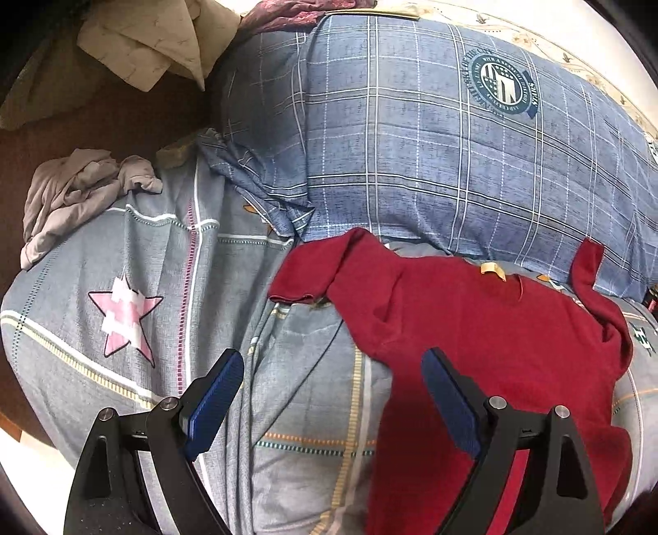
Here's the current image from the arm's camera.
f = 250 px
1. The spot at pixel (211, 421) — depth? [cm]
7.4 cm
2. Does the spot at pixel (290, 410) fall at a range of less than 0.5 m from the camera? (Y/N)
Y
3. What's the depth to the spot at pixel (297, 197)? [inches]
17.7 in
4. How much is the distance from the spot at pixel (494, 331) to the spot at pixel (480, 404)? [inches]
9.6 in
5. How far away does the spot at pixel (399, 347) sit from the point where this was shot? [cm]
26.2 cm
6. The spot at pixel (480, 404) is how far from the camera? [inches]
2.8 in
